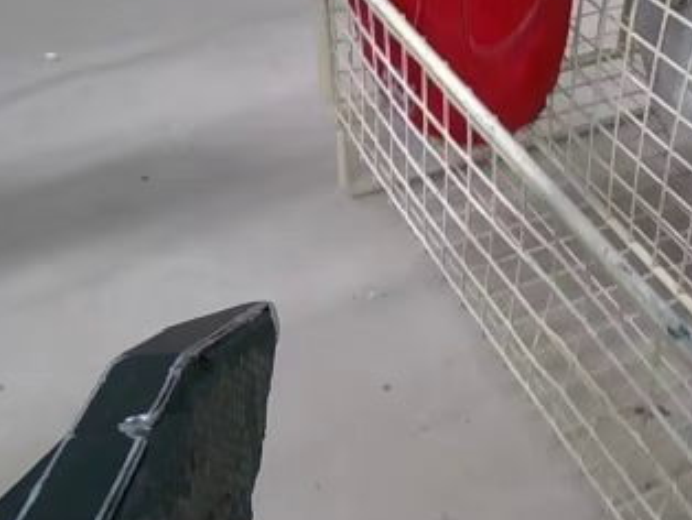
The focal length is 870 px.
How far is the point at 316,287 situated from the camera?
295 millimetres

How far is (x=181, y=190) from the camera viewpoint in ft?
1.107

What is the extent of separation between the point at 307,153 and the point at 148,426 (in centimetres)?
28.1

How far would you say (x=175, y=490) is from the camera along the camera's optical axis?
0.246ft

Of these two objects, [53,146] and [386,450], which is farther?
[53,146]

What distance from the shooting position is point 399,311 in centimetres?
28.5

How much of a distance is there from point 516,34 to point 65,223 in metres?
0.186

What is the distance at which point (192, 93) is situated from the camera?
38.5 centimetres

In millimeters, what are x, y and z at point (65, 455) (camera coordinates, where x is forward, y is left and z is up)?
(72, 22, -15)

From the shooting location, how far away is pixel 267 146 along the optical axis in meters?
0.354

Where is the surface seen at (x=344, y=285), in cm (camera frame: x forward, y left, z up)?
(29.5, 0.0, -0.9)

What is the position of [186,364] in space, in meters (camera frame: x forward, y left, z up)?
(0.081, 0.014, -0.009)

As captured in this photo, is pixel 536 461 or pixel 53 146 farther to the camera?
pixel 53 146

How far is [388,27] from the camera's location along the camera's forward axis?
236 mm

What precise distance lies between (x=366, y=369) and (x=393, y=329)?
0.059 feet

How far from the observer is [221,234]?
31.8cm

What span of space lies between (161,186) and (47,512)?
0.923 ft

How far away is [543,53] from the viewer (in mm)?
225

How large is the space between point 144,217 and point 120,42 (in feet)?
0.423

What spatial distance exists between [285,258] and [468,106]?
0.389ft
